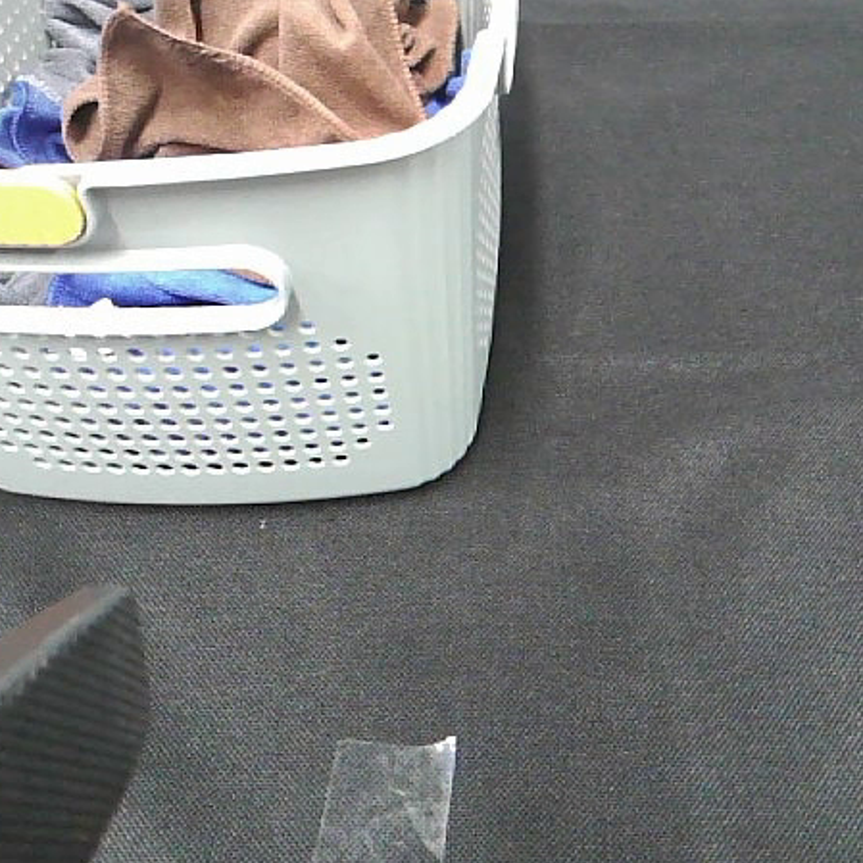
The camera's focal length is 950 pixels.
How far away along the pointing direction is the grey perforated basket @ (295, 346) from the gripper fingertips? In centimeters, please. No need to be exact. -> 21 cm.
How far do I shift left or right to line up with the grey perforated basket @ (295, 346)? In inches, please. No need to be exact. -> Left: 3 in.
